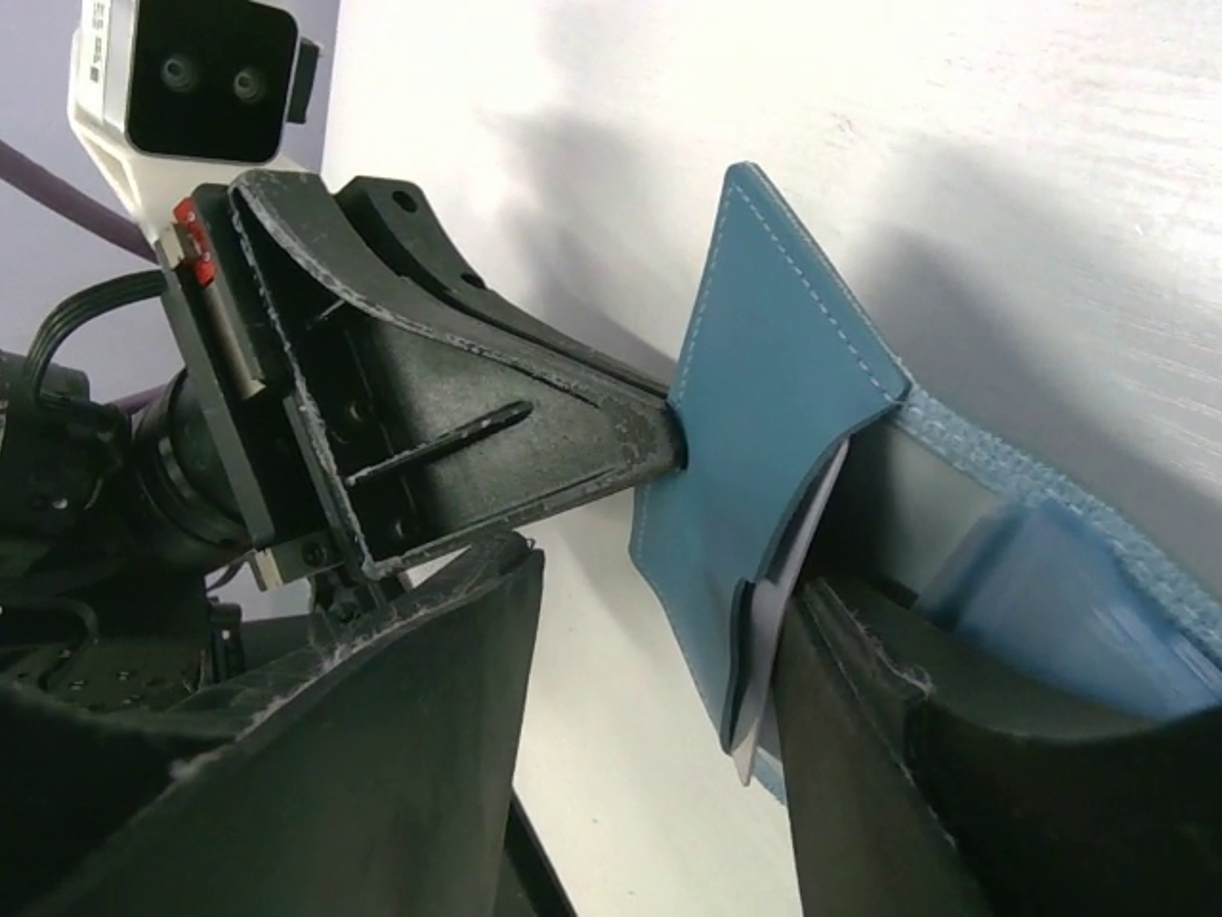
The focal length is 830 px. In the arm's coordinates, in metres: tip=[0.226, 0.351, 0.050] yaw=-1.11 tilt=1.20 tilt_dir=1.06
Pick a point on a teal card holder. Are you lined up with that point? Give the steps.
Teal card holder: pixel (772, 363)
Spot straight below the gripper: (710, 551)
Offset right in the image ≈ 0.023 m
Offset up in the image ≈ 0.033 m
Image right, in the arm's axes = (cos(yaw), sin(yaw)) = (cos(-1.11), sin(-1.11)) = (0.445, -0.896)
Image up, in the arm's axes = (-sin(yaw), cos(yaw)) = (0.896, 0.445)
Move = offset right × image right + offset up × image up = 0.023 × (0.445, -0.896) + 0.033 × (0.896, 0.445) = (0.040, -0.006) m
Goal = tip + move = (0.226, 0.351) + (0.040, -0.006) = (0.266, 0.345) m
Length of the move = √(0.040² + (-0.006)²) = 0.040 m
Lined up (within 0.02 m)? 0.040 ≥ 0.02, so no
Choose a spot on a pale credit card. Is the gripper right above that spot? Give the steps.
Pale credit card: pixel (764, 652)
Spot straight below the gripper: (710, 551)
Offset right in the image ≈ 0.020 m
Offset up in the image ≈ -0.016 m
Image right, in the arm's axes = (cos(yaw), sin(yaw)) = (cos(-1.11), sin(-1.11)) = (0.445, -0.896)
Image up, in the arm's axes = (-sin(yaw), cos(yaw)) = (0.896, 0.445)
Move = offset right × image right + offset up × image up = 0.020 × (0.445, -0.896) + (-0.016) × (0.896, 0.445) = (-0.005, -0.025) m
Goal = tip + move = (0.226, 0.351) + (-0.005, -0.025) = (0.221, 0.326) m
Length of the move = √((-0.005)² + (-0.025)²) = 0.025 m
Lined up (within 0.02 m)? 0.025 ≥ 0.02, so no
